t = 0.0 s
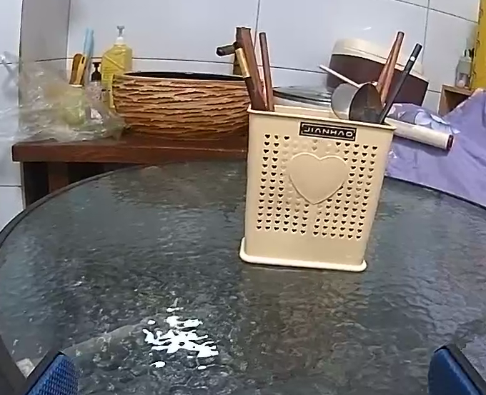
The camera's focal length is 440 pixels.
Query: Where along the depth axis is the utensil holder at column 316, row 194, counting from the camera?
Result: The z-distance from the camera to the utensil holder at column 316, row 194 is 41.8 cm.
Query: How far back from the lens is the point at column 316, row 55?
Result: From where the picture was taken, the point at column 316, row 55 is about 135.9 cm away.
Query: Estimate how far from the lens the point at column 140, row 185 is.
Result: In this image, the depth of the point at column 140, row 185 is roughly 67.2 cm.
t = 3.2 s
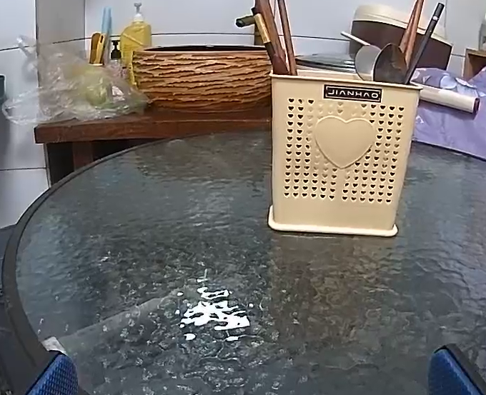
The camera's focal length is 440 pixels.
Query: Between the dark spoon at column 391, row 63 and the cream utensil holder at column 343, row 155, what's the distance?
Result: A straight line from the dark spoon at column 391, row 63 to the cream utensil holder at column 343, row 155 would be 11.0 cm long.
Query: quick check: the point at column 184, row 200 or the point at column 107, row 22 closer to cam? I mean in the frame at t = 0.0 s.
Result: Looking at the point at column 184, row 200 and the point at column 107, row 22, what sits nearer the lens is the point at column 184, row 200.
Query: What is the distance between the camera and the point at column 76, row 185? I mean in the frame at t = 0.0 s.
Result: From where the picture was taken, the point at column 76, row 185 is about 64.9 cm away.
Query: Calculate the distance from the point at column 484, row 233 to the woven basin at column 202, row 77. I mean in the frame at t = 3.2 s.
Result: The straight-line distance between the point at column 484, row 233 and the woven basin at column 202, row 77 is 67.1 cm.
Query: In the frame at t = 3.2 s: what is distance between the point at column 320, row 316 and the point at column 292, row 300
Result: The real-world distance between the point at column 320, row 316 and the point at column 292, row 300 is approximately 2.9 cm.
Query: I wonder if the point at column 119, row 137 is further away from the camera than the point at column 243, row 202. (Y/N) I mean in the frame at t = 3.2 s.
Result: Y
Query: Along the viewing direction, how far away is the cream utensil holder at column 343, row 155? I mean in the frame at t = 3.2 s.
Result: By my estimate, the cream utensil holder at column 343, row 155 is 40.3 cm from the camera.
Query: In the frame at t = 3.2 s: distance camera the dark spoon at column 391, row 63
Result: From the lens, the dark spoon at column 391, row 63 is about 40.6 cm away.
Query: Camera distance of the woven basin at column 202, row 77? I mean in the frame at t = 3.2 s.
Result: The woven basin at column 202, row 77 appears at a camera distance of 92.3 cm.
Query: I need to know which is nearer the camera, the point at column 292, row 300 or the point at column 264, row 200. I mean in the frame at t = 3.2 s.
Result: For the point at column 292, row 300 versus the point at column 264, row 200, closer to the camera is the point at column 292, row 300.
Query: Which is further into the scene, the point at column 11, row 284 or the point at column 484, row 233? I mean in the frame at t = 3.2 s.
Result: Of the point at column 11, row 284 and the point at column 484, row 233, the one farther from the camera is the point at column 484, row 233.
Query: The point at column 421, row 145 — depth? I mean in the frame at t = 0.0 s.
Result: The camera sees the point at column 421, row 145 at a depth of 96.5 cm.
